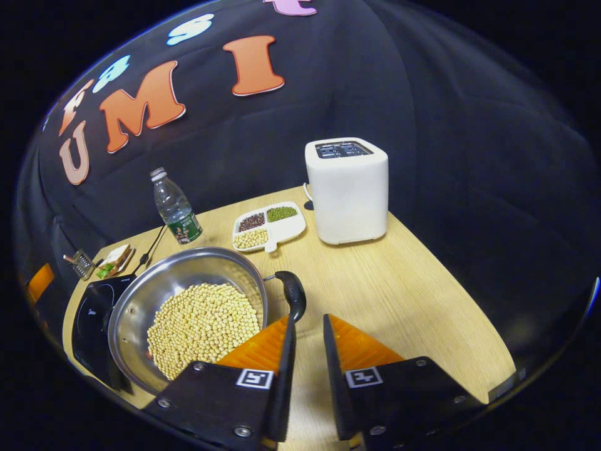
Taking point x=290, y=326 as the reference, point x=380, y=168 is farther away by 12.9 centimeters.
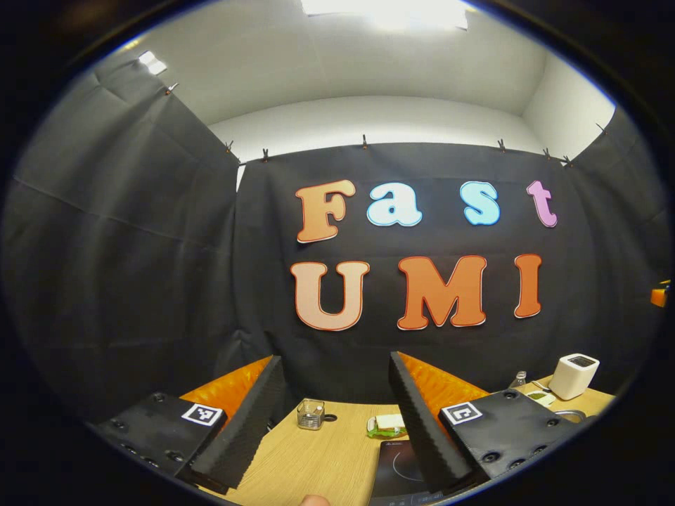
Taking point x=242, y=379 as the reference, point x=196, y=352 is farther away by 50.7 centimeters.
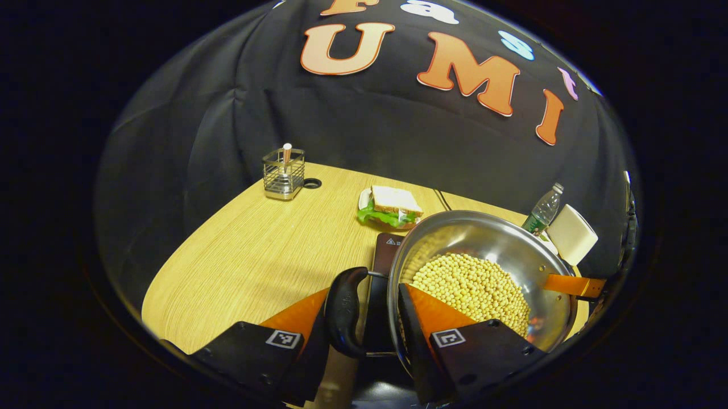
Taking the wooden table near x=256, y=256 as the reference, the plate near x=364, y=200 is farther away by 19.3 centimeters.
